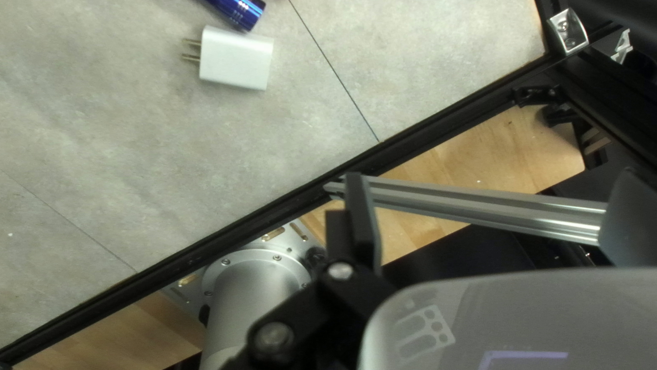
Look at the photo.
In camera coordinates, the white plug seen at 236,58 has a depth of 324 mm.
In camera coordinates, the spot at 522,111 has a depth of 397 mm.
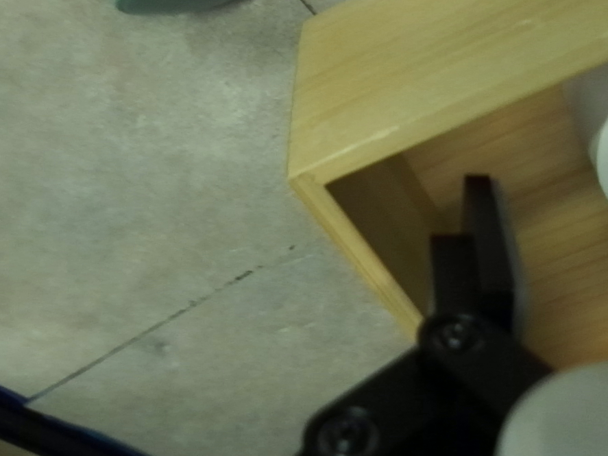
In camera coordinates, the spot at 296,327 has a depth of 432 mm.
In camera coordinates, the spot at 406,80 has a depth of 149 mm.
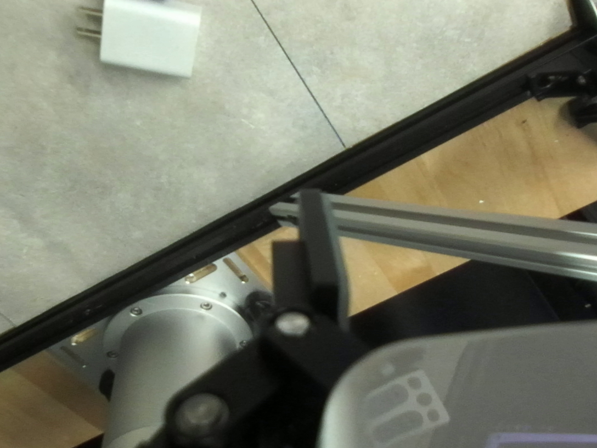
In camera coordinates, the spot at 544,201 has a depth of 451 mm.
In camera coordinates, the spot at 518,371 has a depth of 78 mm.
